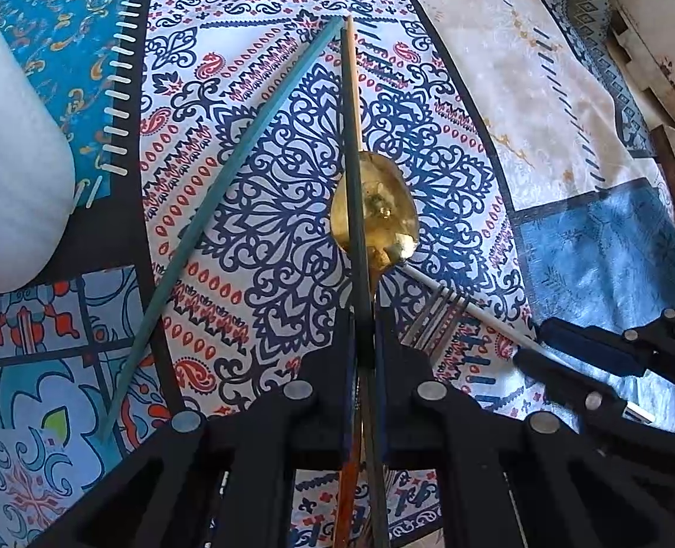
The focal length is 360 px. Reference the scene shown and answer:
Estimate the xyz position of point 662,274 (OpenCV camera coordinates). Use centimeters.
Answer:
(25.7, 1.0, 20.4)

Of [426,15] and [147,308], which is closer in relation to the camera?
[147,308]

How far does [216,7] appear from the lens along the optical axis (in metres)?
0.152

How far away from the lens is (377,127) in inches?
6.43

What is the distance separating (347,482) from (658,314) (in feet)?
0.839

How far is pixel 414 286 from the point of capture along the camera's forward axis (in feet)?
0.506

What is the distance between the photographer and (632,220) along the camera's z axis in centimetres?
20.2

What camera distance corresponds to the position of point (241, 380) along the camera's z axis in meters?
0.134

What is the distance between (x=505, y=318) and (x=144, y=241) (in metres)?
0.167

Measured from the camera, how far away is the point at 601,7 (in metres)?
0.218

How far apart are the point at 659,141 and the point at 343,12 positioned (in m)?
0.325

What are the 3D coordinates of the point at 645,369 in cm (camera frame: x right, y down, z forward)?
(13.1, 4.8, 11.2)

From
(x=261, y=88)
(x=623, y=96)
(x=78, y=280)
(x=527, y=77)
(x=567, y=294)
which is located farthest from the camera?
(x=623, y=96)

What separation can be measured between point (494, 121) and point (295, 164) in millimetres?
118

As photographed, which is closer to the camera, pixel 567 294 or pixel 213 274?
pixel 213 274

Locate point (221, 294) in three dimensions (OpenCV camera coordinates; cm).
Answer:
(-4.5, 0.9, 13.7)

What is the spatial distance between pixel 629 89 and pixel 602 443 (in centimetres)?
35.9

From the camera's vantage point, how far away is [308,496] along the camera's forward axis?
13.2cm

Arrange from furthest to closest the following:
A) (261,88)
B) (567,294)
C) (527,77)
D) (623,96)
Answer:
(623,96) → (527,77) → (567,294) → (261,88)

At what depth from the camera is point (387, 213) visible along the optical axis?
0.127 metres

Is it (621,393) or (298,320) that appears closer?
(298,320)

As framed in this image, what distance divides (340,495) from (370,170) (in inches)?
5.12

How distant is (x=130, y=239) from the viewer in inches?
5.15
